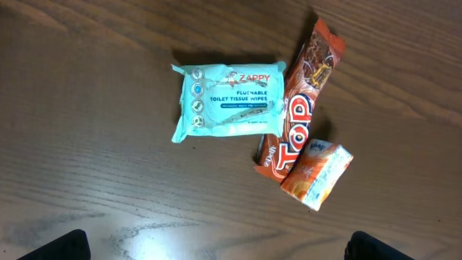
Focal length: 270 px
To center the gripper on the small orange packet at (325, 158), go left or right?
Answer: right
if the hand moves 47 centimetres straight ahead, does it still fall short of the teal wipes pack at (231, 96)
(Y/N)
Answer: N
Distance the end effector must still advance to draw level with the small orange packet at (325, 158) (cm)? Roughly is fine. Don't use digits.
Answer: eighteen centimetres
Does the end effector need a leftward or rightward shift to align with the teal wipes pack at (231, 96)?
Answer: right
